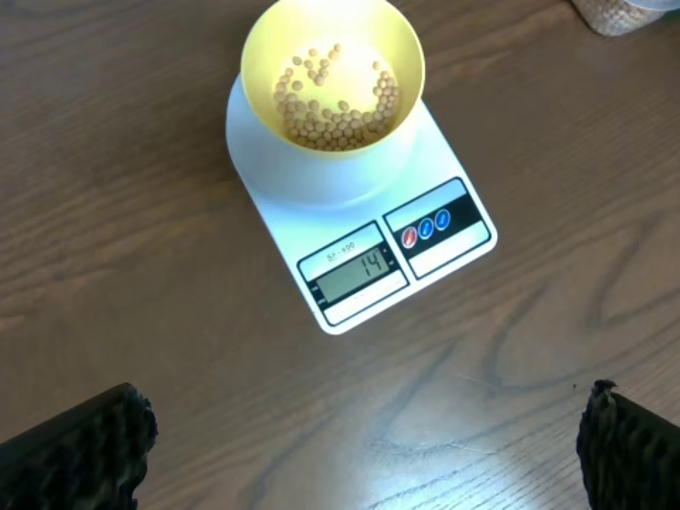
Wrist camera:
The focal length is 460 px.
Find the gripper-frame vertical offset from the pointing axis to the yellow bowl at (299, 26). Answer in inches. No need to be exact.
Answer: Go 3 inches up.
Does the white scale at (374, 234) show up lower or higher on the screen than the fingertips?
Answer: In the photo, the white scale at (374, 234) appears higher than the fingertips.
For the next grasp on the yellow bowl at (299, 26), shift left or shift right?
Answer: That's left.
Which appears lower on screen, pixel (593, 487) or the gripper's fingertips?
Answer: Pixel (593, 487) is lower in the image.
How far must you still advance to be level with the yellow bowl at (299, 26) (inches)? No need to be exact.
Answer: Roughly 11 inches ahead of the tips.
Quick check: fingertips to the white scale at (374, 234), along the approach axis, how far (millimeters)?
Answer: 245 millimeters forward.
